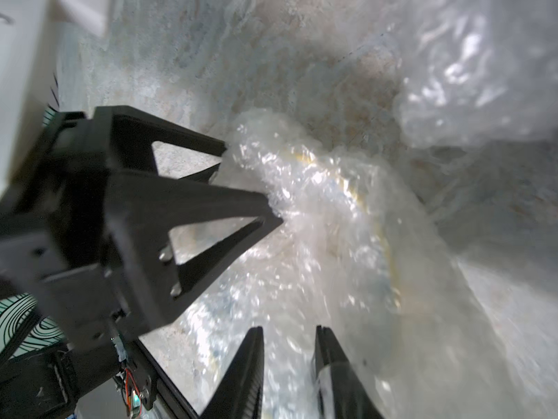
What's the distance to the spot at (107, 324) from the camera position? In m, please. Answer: Around 0.096m
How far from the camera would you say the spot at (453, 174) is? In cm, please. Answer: Around 11.4cm
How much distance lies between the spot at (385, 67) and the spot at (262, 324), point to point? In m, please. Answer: Around 0.170m
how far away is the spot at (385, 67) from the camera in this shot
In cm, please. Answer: Around 12.4cm
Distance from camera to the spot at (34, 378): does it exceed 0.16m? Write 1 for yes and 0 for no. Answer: 1
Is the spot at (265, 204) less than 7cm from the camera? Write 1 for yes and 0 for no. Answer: 0
